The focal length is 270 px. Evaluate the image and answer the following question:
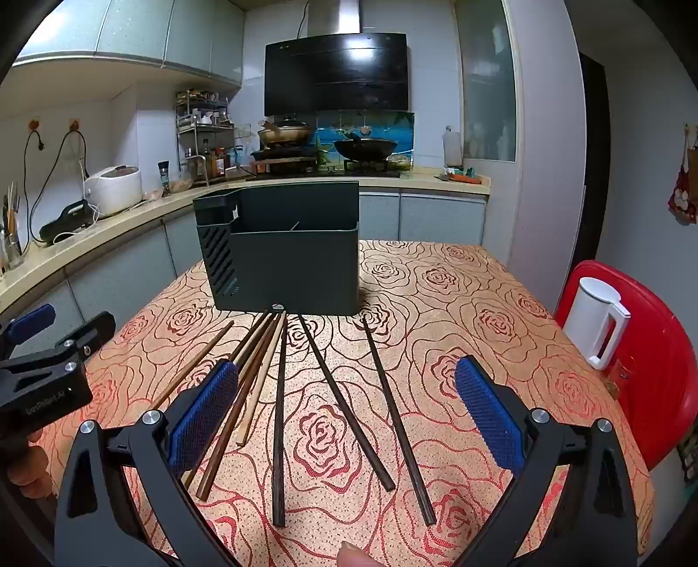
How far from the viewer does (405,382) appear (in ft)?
0.795

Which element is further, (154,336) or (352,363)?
(154,336)

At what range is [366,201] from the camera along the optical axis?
108.5cm

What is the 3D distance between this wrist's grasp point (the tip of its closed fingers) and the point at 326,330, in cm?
19.2

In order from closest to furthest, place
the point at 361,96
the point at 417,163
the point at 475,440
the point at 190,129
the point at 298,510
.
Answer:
the point at 298,510 < the point at 475,440 < the point at 190,129 < the point at 361,96 < the point at 417,163

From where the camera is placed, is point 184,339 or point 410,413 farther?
point 184,339

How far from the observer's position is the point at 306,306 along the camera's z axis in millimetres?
344

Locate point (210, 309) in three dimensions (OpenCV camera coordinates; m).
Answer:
(-0.200, 0.033, 0.361)

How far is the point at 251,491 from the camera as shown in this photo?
0.141 metres

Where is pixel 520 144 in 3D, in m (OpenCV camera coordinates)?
(0.568, -0.464, 0.652)

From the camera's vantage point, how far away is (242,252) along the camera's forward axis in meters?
0.314

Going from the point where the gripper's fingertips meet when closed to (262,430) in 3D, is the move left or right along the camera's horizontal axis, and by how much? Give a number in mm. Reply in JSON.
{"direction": "left", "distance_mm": 70}

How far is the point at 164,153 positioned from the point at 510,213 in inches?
63.86

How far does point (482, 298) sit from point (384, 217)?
79.6 centimetres

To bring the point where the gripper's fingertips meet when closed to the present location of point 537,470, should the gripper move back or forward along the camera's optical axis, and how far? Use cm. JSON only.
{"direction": "back", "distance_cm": 8.9}

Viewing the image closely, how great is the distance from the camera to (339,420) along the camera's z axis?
205 millimetres

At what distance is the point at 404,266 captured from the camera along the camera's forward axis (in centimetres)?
48.6

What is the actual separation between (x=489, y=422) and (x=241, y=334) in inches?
11.68

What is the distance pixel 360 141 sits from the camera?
1080 mm

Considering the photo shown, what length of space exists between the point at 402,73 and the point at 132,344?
1634 mm

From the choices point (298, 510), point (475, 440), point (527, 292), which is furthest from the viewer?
point (527, 292)

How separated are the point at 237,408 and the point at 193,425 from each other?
0.552 ft

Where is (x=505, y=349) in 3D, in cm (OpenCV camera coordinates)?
(18.8, 7.4, 27.2)

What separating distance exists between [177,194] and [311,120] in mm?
901

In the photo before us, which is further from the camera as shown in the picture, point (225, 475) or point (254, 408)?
point (254, 408)

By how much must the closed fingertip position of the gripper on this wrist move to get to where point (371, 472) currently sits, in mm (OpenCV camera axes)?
(17, 98, 31)

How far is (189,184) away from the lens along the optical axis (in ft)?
3.858
